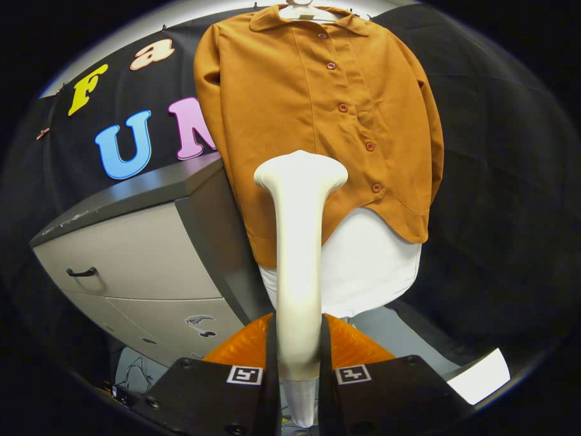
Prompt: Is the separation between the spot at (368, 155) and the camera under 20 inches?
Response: yes

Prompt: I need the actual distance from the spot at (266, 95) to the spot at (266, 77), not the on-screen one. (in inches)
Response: Looks like 1.7 inches.

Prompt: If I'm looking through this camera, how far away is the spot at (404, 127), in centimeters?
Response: 31.2 centimeters or so.

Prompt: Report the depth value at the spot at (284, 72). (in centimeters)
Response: The camera is 26.2 centimeters from the spot at (284, 72).

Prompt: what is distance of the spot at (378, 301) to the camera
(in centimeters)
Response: Roughly 41.8 centimeters.

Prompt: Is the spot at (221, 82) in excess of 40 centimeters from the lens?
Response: no

